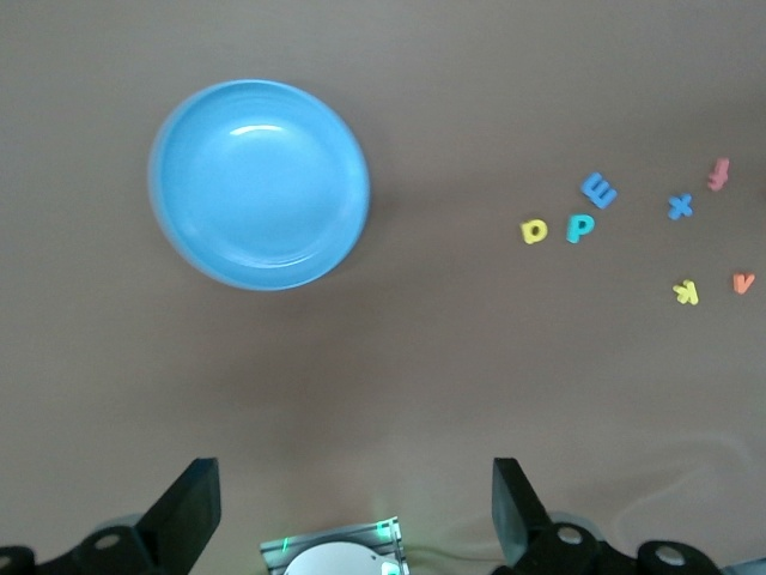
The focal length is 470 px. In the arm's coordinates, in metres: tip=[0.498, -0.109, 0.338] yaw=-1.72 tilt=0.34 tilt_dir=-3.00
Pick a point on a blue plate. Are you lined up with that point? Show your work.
Blue plate: pixel (259, 182)
Spot straight below the gripper: (340, 224)
Gap right in the image ≈ -0.076 m
Gap up in the image ≈ 0.043 m
Image right, in the arm's axes = (cos(yaw), sin(yaw)) = (cos(-1.72), sin(-1.72)) = (-0.149, -0.989)
Image up, in the arm's axes = (-sin(yaw), cos(yaw)) = (0.989, -0.149)
Move = gap right × image right + gap up × image up = -0.076 × (-0.149, -0.989) + 0.043 × (0.989, -0.149) = (0.054, 0.069) m
Target = tip + move = (0.498, -0.109) + (0.054, 0.069) = (0.552, -0.040) m
Length of the move = √(0.054² + 0.069²) = 0.088 m
Lined up (within 0.02 m)? 0.088 ≥ 0.02, so no
